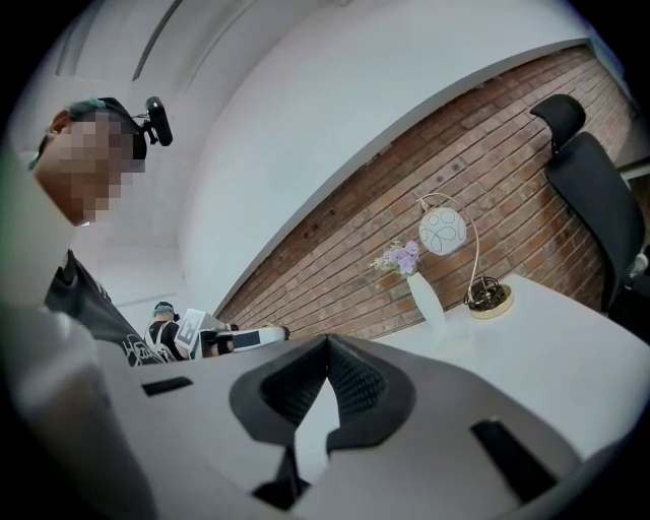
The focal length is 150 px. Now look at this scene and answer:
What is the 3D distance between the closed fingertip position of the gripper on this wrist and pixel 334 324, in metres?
0.75

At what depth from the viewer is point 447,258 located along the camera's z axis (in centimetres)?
49.8

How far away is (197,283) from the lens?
5.376 feet

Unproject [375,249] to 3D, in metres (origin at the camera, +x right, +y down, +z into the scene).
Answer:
(0.206, -0.044, 0.642)

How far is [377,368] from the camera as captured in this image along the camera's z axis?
0.199ft

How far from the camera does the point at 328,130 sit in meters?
0.53

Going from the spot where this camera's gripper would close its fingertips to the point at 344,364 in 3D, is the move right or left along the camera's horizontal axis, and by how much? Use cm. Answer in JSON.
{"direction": "right", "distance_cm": 1.7}

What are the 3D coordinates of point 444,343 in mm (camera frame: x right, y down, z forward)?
(355, 256, 366)

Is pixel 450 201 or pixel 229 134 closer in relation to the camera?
pixel 450 201

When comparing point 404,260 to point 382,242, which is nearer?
point 404,260

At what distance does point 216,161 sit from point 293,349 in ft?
5.50

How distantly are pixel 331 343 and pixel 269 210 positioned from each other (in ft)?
2.56

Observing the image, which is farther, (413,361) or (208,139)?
(208,139)

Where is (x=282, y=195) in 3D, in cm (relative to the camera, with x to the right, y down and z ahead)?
(-21.3, -30.7, 68.9)

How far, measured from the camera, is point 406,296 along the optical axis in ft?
1.94

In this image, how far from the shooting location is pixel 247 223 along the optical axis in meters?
0.86

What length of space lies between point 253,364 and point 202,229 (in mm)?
1801

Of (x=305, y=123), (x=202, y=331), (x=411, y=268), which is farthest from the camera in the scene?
(x=305, y=123)

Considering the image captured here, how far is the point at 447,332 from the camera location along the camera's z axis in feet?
1.31

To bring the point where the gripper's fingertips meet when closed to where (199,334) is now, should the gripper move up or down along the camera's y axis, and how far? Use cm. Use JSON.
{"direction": "down", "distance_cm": 5.7}

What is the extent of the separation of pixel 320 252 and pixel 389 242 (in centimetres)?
34.5

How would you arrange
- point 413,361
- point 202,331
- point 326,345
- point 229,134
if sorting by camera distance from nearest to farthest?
point 413,361
point 326,345
point 202,331
point 229,134

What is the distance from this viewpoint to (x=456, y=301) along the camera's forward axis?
48.8 cm

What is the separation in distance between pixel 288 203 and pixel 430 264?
0.66 meters

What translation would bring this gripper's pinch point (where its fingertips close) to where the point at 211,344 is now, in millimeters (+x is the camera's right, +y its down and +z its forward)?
(-168, 77, 76)

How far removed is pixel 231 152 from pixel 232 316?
5.169 ft

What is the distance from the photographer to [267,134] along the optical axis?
71.3 cm
